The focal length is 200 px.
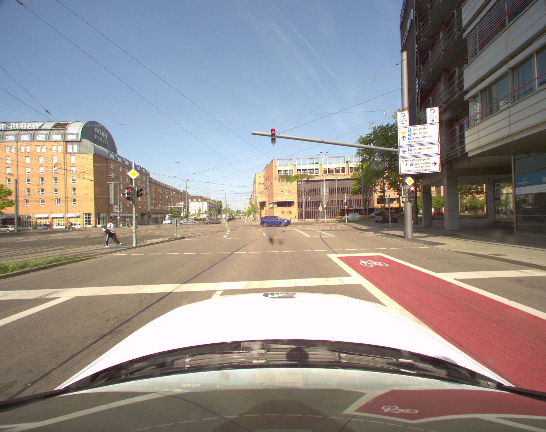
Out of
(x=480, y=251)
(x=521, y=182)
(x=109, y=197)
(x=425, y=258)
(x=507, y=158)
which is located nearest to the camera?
(x=425, y=258)

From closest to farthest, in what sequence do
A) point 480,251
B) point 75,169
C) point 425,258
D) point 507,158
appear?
point 425,258 → point 480,251 → point 507,158 → point 75,169

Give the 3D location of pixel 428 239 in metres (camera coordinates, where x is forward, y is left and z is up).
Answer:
(11.56, -8.59, -1.38)

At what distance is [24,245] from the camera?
15.1 m

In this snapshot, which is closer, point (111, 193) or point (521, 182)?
point (521, 182)

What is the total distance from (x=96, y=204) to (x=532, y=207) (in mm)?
75037

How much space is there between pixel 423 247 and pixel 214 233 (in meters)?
16.9

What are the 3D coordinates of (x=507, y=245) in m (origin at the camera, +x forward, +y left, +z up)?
(8.26, -9.34, -1.23)

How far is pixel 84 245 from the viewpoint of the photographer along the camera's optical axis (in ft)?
46.4

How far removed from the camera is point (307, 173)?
6767 centimetres

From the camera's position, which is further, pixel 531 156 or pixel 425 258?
pixel 531 156

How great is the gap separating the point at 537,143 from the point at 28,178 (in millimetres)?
87769

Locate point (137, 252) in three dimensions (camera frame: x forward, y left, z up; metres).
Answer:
(8.90, 6.08, -1.63)

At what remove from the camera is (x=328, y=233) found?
57.9 feet

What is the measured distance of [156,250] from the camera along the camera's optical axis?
9.39m

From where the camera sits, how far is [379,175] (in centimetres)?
3269

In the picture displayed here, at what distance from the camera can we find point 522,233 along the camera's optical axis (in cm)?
1037

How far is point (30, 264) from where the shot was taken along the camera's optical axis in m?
7.00

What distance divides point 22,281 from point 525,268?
505 inches

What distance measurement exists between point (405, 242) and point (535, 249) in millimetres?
4477

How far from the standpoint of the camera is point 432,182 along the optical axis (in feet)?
57.9

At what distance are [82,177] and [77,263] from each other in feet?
213
